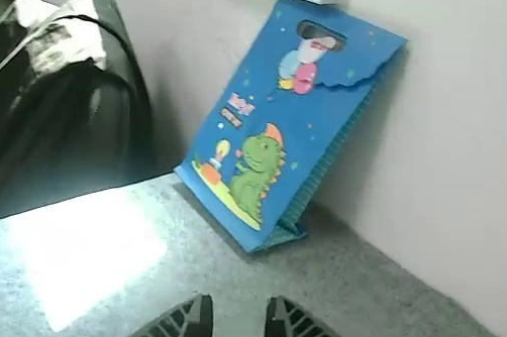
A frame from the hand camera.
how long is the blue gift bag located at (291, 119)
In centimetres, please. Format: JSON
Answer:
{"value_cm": 26.8}
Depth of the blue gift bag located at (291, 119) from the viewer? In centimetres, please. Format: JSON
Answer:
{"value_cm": 50.2}
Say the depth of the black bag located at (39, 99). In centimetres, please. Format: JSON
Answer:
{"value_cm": 68.7}
